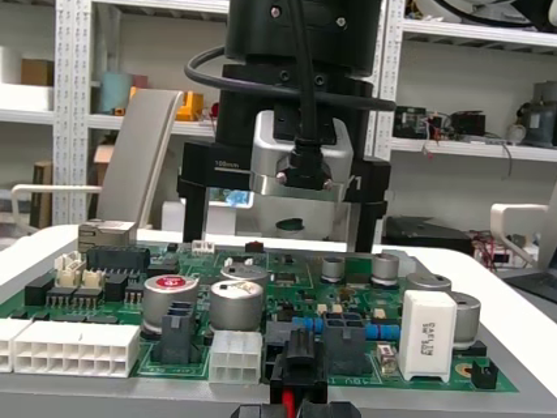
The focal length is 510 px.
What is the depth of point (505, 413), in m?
0.15
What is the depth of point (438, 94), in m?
3.06
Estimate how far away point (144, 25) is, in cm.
271.4
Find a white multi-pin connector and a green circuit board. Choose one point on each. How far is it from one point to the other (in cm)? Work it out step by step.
White multi-pin connector: at (39, 348), depth ≈ 14.6 cm
Green circuit board: at (292, 284), depth ≈ 23.7 cm
Gap across the image ≈ 7.0 cm
Depth gap = 23.7 − 14.6 = 9.1 cm
Straight-line distance = √(gap across the image² + depth gap²) = √(7.0² + 9.1²) = 11.5 cm
